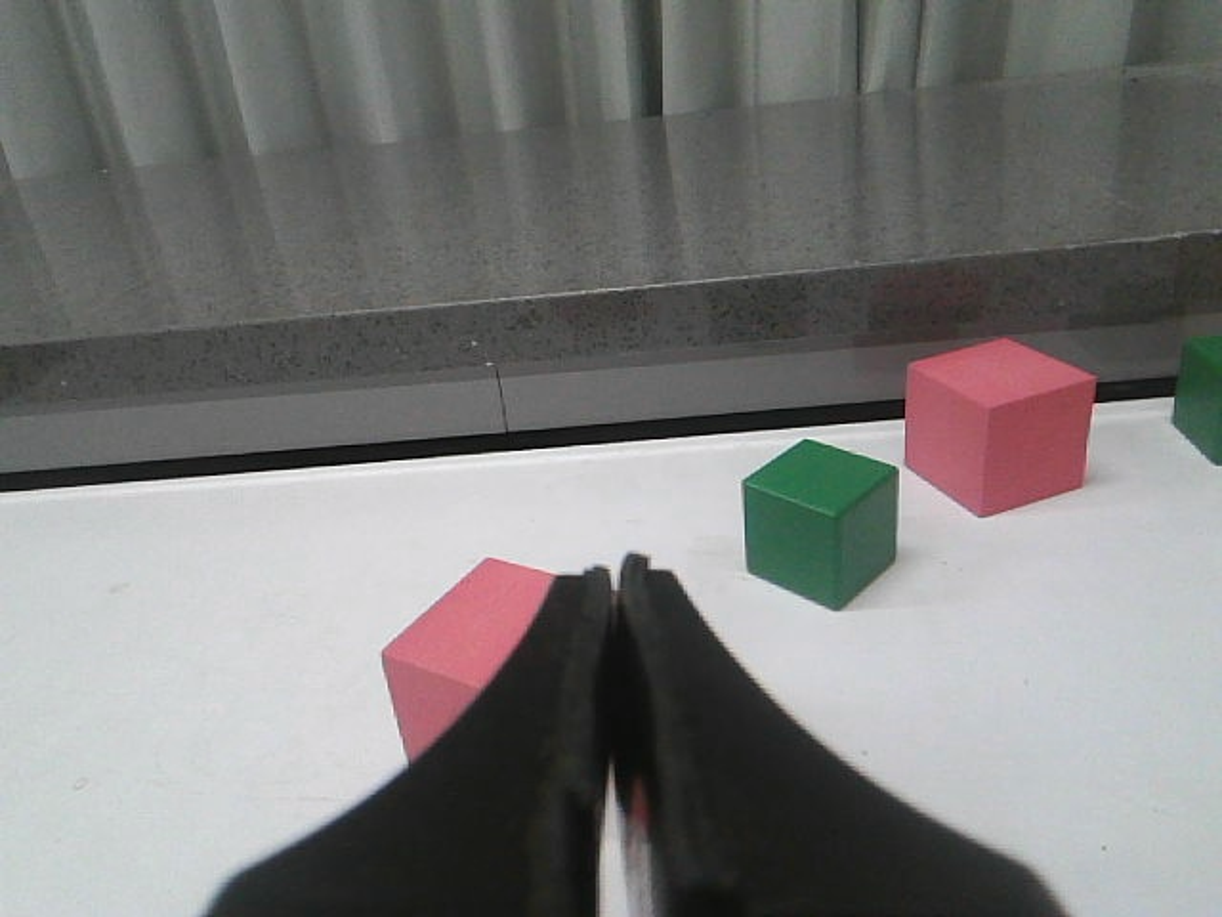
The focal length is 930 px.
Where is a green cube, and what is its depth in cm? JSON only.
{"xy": [821, 507], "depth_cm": 38.6}
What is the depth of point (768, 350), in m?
0.532
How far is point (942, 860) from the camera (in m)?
0.061
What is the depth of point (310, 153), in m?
1.097
